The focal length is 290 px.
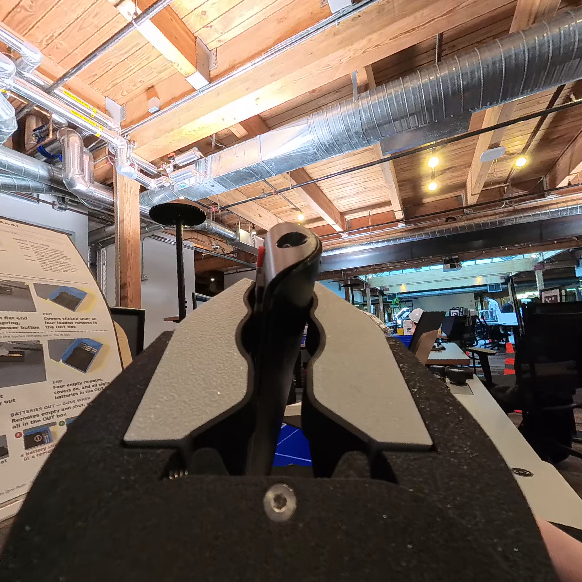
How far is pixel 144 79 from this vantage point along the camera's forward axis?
9.202ft

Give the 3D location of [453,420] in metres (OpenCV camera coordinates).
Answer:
(0.038, 0.031, 0.068)

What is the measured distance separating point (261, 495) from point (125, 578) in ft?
0.071

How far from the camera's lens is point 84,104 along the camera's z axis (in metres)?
2.546

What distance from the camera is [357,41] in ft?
6.644

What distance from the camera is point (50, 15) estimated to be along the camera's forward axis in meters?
2.204

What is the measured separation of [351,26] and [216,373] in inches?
106.66

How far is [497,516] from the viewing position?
0.168ft

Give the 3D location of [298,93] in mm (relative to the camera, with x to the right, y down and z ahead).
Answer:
(52, -1589, 2408)

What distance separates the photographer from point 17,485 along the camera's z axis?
28.2 cm

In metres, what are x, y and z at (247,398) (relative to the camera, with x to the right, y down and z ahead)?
(-0.011, 0.028, 0.070)

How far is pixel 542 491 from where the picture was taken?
49.6 cm

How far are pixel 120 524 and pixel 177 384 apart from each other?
0.107 feet

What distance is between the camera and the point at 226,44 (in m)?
2.516

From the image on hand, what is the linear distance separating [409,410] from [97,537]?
66 mm

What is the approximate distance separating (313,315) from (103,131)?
131.10 inches

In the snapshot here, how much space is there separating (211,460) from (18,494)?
1.281 ft

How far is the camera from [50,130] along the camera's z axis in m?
2.748
